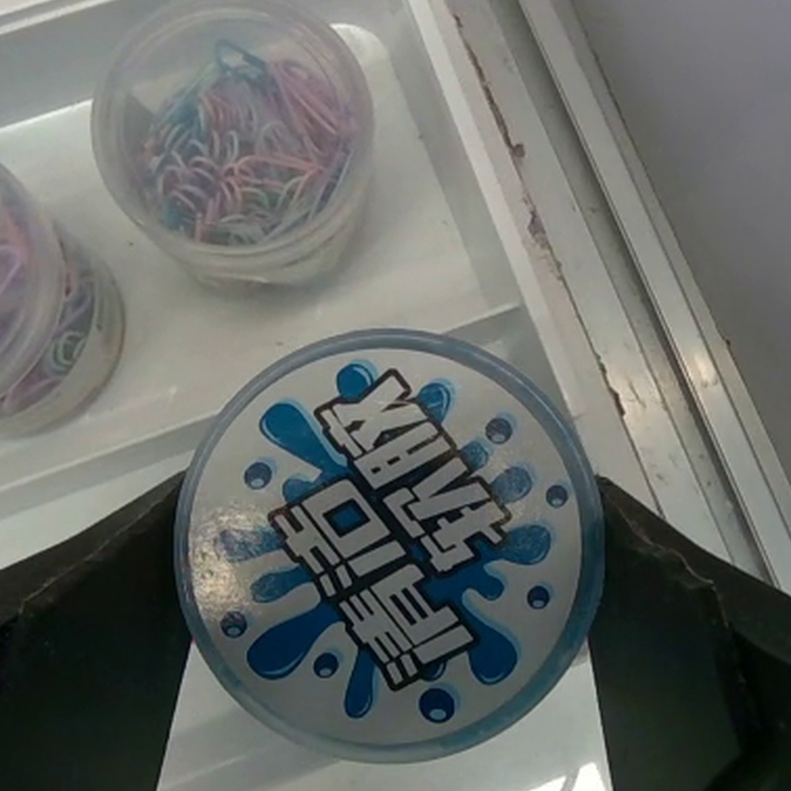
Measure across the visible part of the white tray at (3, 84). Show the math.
Real size ≈ 11.3 cm
Opposite edges: (53, 0), (160, 459)
Size in pixels = √((160 − 53)² + (459 − 0)²) = 471 px
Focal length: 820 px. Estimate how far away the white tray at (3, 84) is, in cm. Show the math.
Distance from the camera = focal length × real size ÷ size in pixels = 820 × 11.3 ÷ 471 = 19.7 cm
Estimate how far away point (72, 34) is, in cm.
19.9
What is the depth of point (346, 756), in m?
0.117
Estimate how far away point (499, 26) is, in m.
0.258
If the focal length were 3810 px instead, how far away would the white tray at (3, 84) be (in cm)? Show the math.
Distance from the camera = focal length × real size ÷ size in pixels = 3810 × 11.3 ÷ 471 = 91.4 cm
